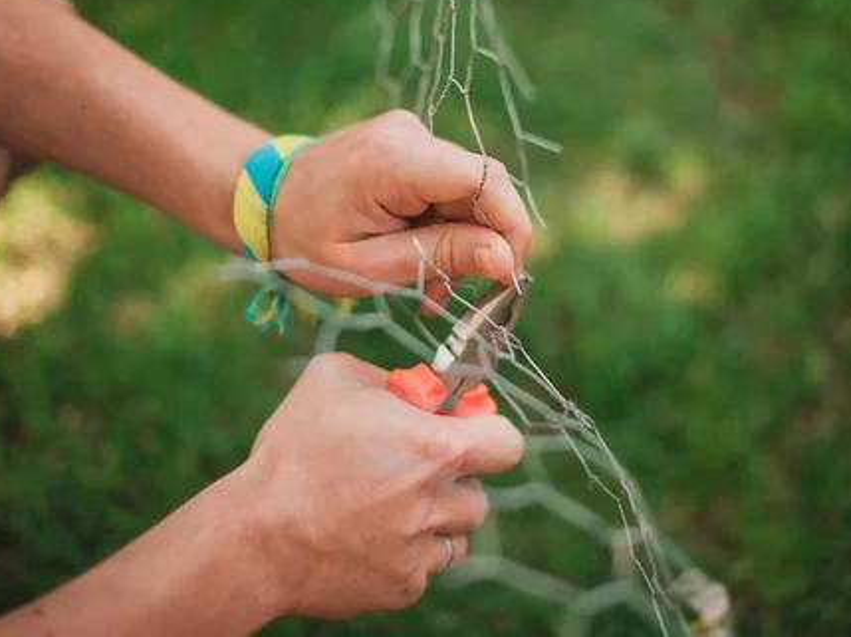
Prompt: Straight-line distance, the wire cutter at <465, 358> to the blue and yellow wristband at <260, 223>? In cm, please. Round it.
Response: 11cm.

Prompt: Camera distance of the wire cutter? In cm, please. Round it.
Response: 62cm.

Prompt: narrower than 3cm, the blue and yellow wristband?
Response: Yes.

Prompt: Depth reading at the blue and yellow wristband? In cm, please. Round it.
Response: 66cm.

